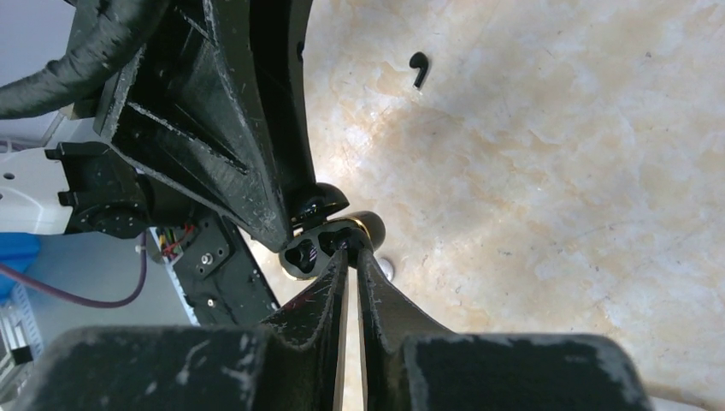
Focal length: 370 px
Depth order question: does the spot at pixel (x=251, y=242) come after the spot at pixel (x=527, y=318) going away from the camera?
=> yes
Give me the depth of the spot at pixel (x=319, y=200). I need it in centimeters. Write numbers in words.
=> sixteen centimetres
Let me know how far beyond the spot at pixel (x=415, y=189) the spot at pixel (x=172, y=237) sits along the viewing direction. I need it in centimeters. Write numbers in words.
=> fifteen centimetres
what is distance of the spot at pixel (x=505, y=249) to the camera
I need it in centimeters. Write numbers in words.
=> thirty-one centimetres
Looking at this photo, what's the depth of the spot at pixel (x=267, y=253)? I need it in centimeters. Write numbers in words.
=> forty-two centimetres
